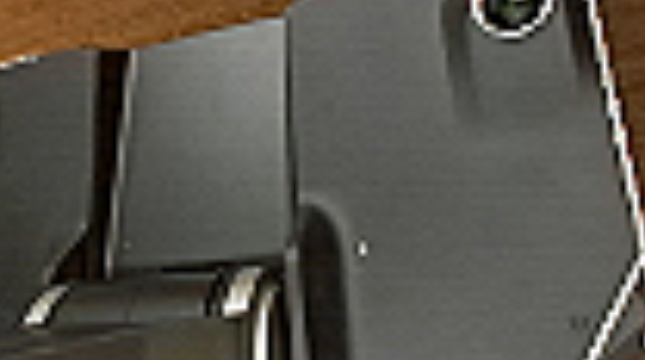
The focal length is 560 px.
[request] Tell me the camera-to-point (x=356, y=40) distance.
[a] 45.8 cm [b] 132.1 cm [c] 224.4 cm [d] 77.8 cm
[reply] [a]
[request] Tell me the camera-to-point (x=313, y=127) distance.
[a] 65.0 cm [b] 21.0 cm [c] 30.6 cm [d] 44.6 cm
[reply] [d]
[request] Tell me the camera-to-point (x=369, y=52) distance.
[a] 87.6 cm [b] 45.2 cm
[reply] [b]
